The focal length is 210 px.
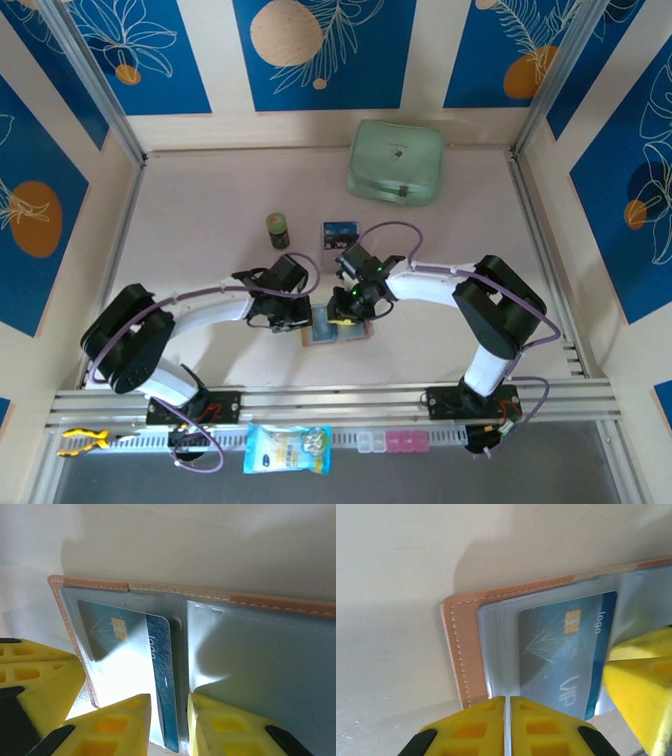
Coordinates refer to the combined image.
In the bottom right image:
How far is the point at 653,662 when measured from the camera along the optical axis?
3.52 inches

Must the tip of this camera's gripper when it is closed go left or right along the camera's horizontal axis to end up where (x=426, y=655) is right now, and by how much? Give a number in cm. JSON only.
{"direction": "left", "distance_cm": 3.3}

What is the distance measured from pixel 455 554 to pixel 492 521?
0.058 feet

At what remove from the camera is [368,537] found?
6.1 centimetres

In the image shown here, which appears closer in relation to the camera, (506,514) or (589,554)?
(506,514)

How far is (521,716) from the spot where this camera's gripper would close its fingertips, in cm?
2.4

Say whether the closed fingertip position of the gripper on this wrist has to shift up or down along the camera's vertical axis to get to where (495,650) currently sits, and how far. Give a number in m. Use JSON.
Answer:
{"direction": "up", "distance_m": 0.026}

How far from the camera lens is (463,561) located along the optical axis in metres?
0.075

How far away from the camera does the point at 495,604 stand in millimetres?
79

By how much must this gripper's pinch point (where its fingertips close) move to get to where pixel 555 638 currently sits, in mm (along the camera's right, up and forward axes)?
(22, 31, 1)

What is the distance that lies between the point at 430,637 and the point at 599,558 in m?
0.086

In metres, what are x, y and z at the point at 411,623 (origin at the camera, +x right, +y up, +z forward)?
(-0.034, 0.002, 0.075)

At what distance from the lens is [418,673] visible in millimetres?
84

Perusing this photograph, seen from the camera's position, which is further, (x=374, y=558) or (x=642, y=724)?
(x=642, y=724)

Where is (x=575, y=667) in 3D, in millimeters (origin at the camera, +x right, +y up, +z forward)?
(37, -20, 108)

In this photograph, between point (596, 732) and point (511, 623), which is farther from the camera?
point (511, 623)

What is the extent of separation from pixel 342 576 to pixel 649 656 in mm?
137

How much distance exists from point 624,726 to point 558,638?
5.93 inches

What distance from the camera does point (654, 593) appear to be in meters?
0.117

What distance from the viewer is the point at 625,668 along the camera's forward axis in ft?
0.304

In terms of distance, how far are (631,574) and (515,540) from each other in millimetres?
64

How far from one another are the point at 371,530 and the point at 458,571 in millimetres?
28

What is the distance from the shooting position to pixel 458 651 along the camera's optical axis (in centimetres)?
8.5

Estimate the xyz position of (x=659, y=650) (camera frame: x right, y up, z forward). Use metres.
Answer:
(0.079, -0.011, 0.104)

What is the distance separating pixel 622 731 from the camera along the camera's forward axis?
189 mm
